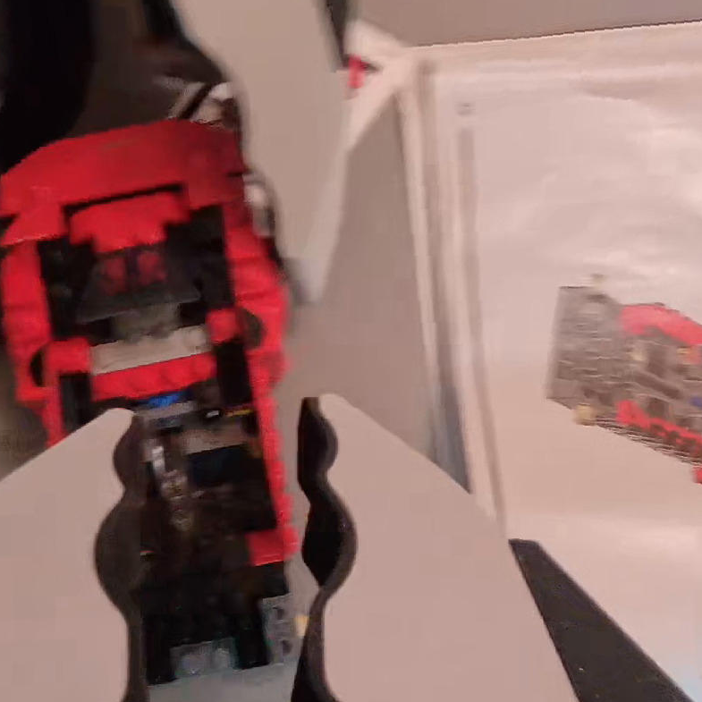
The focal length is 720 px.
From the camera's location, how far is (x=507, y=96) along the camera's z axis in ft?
0.768

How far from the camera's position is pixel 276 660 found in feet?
0.537

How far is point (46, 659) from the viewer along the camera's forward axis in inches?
2.70

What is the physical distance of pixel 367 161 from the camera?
22.5 cm

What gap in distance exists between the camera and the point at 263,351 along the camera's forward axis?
172 millimetres

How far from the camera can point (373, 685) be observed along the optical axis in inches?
2.79

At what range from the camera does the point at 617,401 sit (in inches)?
7.66

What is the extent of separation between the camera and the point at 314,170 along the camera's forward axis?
0.171 metres
